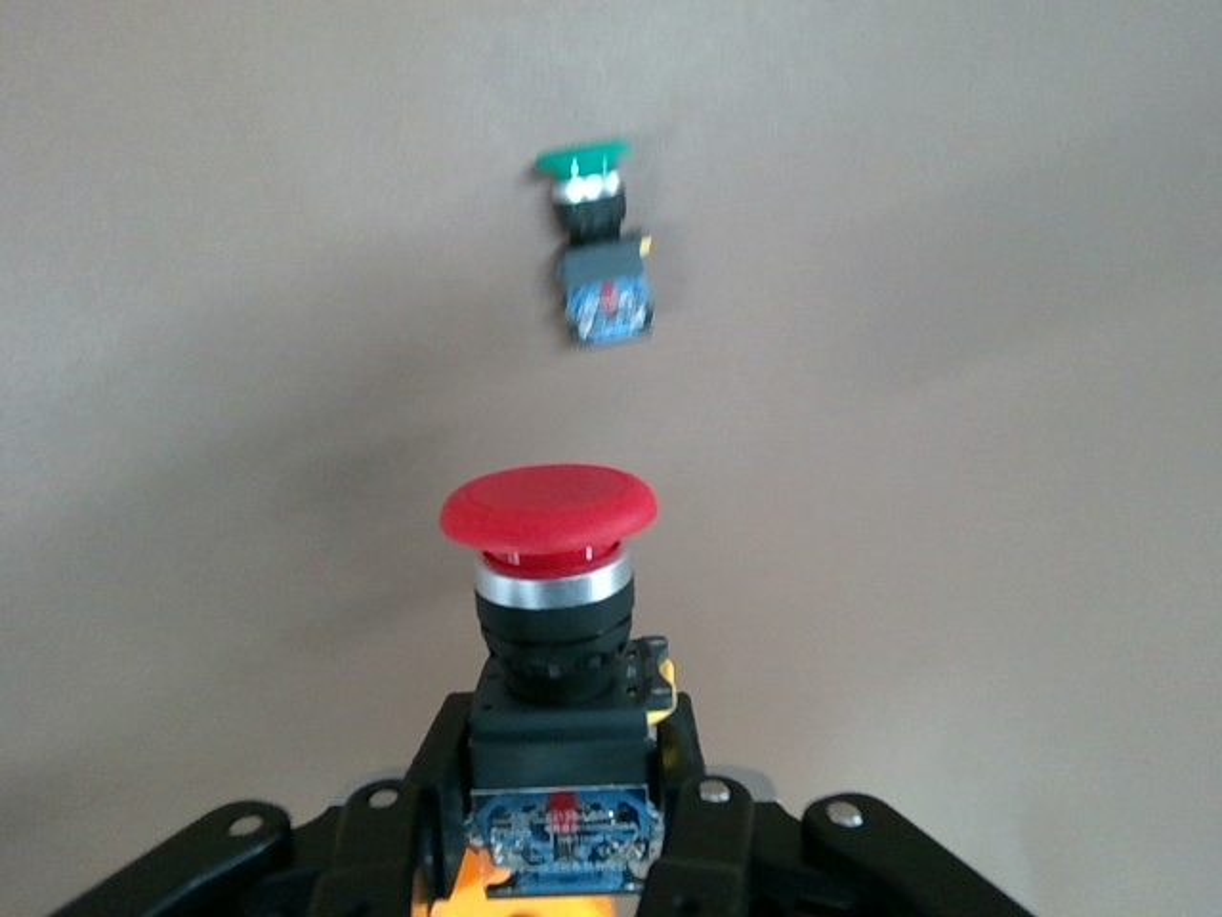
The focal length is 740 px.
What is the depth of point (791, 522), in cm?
38.2
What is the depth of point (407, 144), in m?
0.301
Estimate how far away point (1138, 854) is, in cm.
50.4
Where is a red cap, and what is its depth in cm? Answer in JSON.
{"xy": [550, 512], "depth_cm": 12.9}
